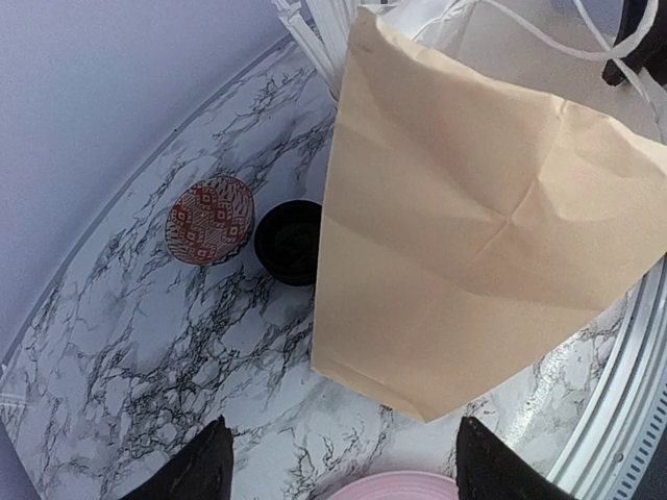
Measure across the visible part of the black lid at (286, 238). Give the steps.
Physical span ≈ 9.0 cm
Edge pixels: (283, 282), (290, 201)
Apparent span = √((290 − 283)² + (282 − 201)²) = 81 px
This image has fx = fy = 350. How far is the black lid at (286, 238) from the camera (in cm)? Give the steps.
Distance = focal length × physical span ÷ apparent span = 350 × 9.0 ÷ 81 = 38.9 cm
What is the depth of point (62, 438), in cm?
35.5
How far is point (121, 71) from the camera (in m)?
0.416
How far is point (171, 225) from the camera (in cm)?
39.7
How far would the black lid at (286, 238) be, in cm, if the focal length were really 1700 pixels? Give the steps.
Distance = focal length × physical span ÷ apparent span = 1700 × 9.0 ÷ 81 = 188.9 cm
